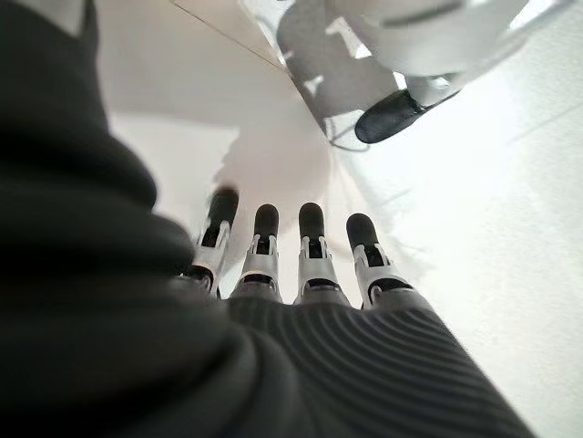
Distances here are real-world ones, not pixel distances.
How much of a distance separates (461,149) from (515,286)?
277 millimetres

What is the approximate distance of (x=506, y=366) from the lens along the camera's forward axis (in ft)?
1.734

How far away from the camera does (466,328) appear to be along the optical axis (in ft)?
1.793

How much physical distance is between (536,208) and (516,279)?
0.136m

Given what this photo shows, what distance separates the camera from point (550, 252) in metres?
0.456

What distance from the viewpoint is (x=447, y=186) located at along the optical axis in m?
0.497

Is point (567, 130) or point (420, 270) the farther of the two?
point (420, 270)

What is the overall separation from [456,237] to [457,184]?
0.337ft

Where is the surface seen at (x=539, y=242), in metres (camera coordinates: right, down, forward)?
(0.478, 0.039, 0.460)

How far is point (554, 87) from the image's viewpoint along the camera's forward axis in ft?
1.303

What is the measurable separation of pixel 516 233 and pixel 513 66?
10.99 inches

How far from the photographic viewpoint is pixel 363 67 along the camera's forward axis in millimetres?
471

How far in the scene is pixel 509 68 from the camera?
415 mm

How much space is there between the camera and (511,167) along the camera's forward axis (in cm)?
45.0

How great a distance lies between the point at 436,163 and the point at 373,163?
11.0 cm

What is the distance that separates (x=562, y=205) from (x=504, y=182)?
0.312 ft

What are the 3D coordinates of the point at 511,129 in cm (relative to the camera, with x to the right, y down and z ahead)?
(40.4, -15.1, 43.6)

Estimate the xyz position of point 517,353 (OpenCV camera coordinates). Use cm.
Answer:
(49.5, 26.3, 51.5)

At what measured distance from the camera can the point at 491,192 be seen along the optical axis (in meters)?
0.472
